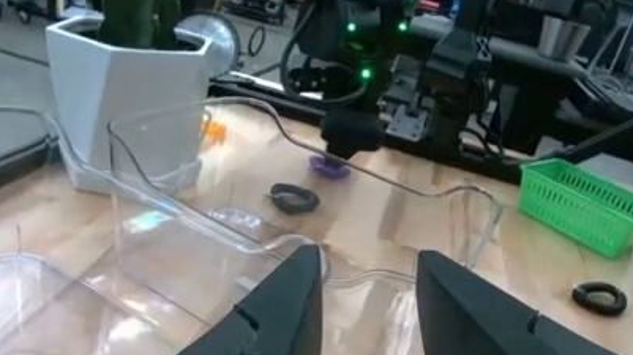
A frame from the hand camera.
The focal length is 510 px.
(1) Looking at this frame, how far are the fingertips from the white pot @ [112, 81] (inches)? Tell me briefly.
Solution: The gap between the jaw tips and the white pot @ [112, 81] is about 14.7 in.
